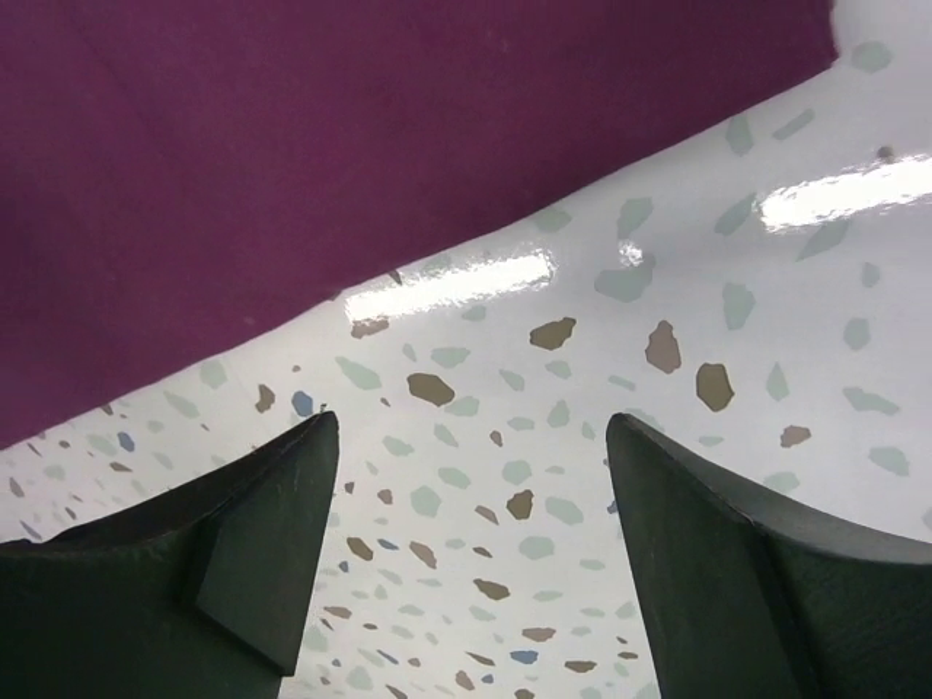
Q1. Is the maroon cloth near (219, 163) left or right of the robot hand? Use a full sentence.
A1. For alignment with the maroon cloth near (219, 163), the direction of travel is left.

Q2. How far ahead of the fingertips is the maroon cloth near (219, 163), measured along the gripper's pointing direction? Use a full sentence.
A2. The fingertips would come level with the maroon cloth near (219, 163) after a forward move of 11.4 centimeters.

